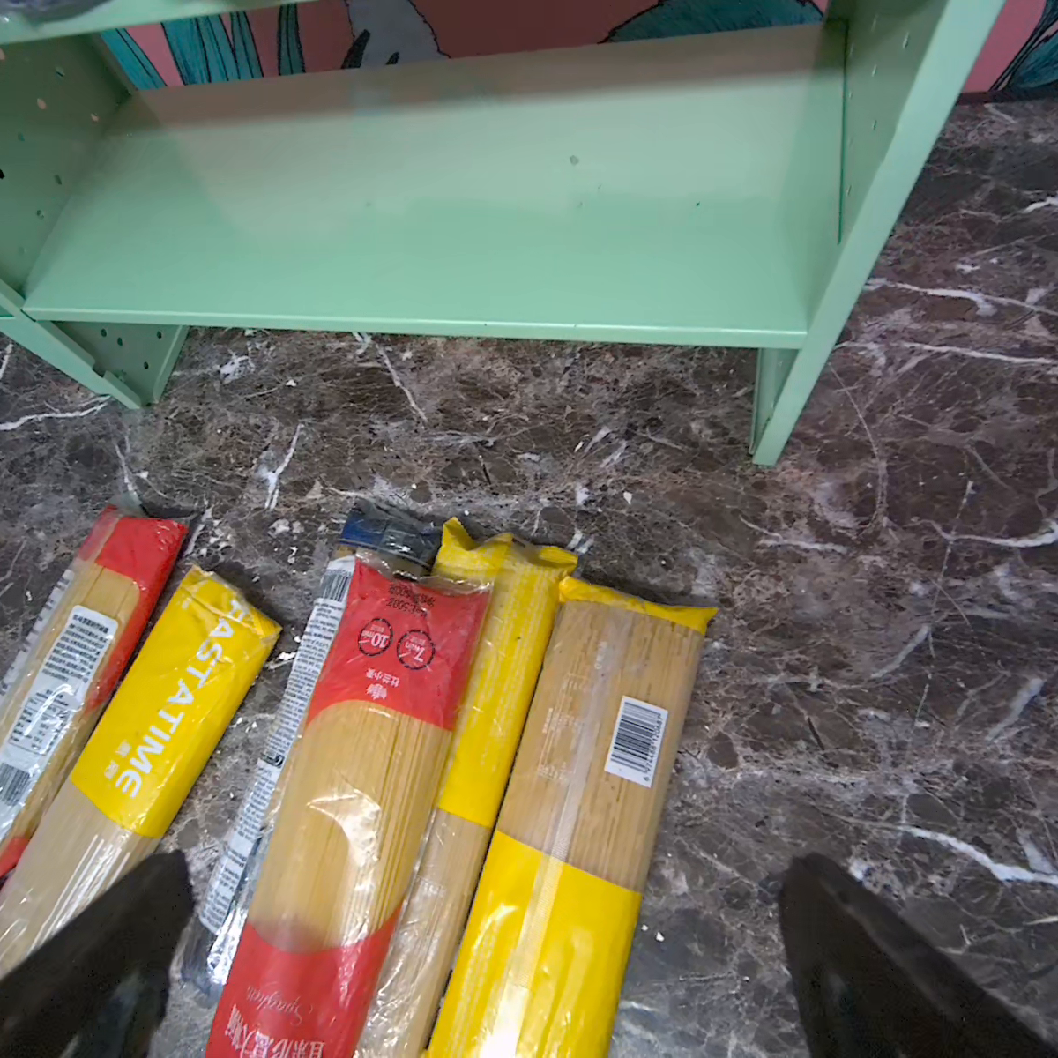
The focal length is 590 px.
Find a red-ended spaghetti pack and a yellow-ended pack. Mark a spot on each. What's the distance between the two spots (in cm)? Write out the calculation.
Red-ended spaghetti pack: at (368, 762), depth ≈ 30.9 cm
Yellow-ended pack: at (550, 931), depth ≈ 29.4 cm
Difference in the image plane ≈ 11.8 cm
Depth difference = 30.9 − 29.4 = 1.5 cm
Straight-line distance = √(difference in the image plane² + depth difference²) = √(11.8² + 1.5²) = 11.9 cm
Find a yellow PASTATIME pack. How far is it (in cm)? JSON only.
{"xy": [209, 644], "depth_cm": 39.3}
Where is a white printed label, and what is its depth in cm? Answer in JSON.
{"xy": [56, 696], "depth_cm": 40.2}
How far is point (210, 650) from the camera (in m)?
0.39
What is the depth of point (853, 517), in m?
0.36
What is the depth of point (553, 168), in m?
0.33
